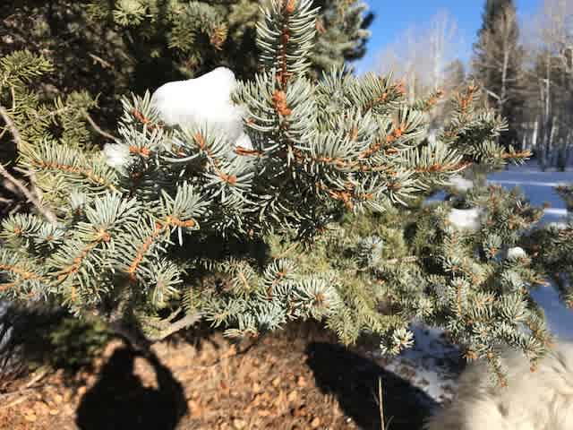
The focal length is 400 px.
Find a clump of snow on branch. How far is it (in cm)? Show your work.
Position in the image: (203, 105)
Opposite edges: (156, 90), (242, 117)
Size in pixels = sqrt((242 - 156)**2 + (117 - 90)**2) = 90 px
True size ~ 9.0 cm
Depth = focal length * true size / size in pixels = 400 * 9.0 / 90 = 40.0 cm
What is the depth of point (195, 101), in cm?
39.7
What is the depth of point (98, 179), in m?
0.445
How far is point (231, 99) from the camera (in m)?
0.405
